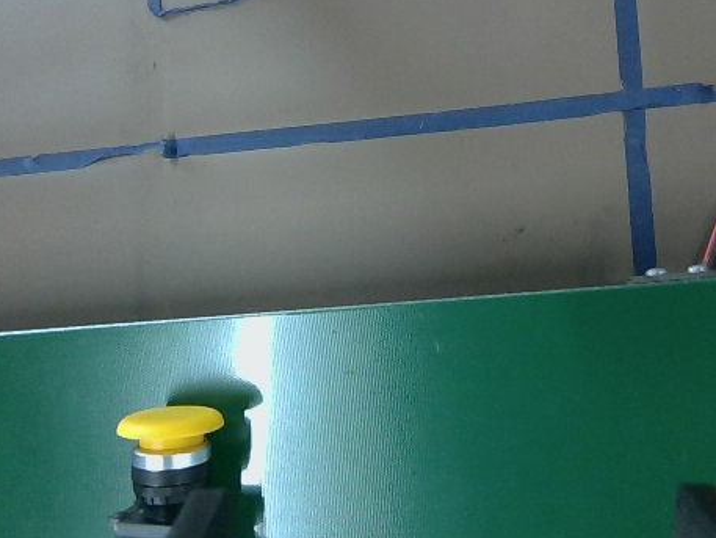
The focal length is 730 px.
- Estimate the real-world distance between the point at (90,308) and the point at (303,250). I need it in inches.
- 4.8 inches.
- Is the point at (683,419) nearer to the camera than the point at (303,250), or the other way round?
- The point at (683,419).
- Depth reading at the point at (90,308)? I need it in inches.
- 15.7 inches.
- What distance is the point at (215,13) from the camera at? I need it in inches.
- 15.3 inches.
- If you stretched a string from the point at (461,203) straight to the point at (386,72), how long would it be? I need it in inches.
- 3.0 inches.
